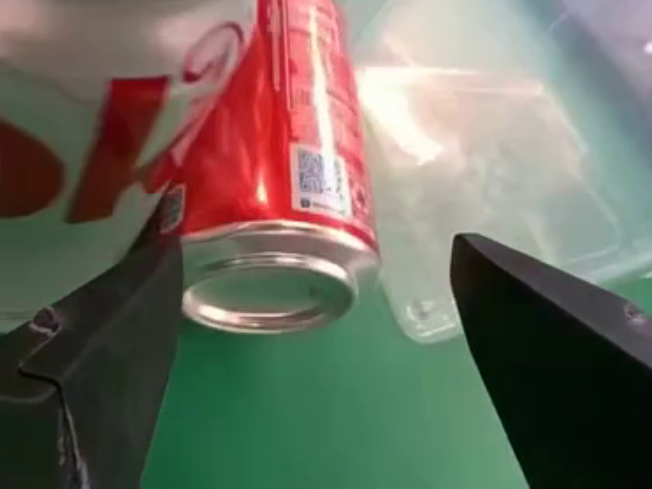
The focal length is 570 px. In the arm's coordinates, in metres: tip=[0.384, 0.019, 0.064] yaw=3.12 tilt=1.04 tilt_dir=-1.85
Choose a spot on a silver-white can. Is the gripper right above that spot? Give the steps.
Silver-white can: pixel (20, 120)
Where the gripper would land: (199, 384)
Error right in the image ≈ -0.058 m
Error up in the image ≈ 0.005 m
Image right, in the arm's axes = (cos(yaw), sin(yaw)) = (cos(3.12), sin(3.12)) = (-1.000, 0.022)
Image up, in the arm's axes = (-sin(yaw), cos(yaw)) = (-0.022, -1.000)
Move = error right × image right + error up × image up = -0.058 × (-1.000, 0.022) + 0.005 × (-0.022, -1.000) = (0.058, -0.006) m
New position = tip + move = (0.384, 0.019) + (0.058, -0.006) = (0.442, 0.013) m
Distance to move = √(0.058² + (-0.006)²) = 0.058 m
Lined up (within 0.02 m)? 0.058 ≥ 0.02, so no
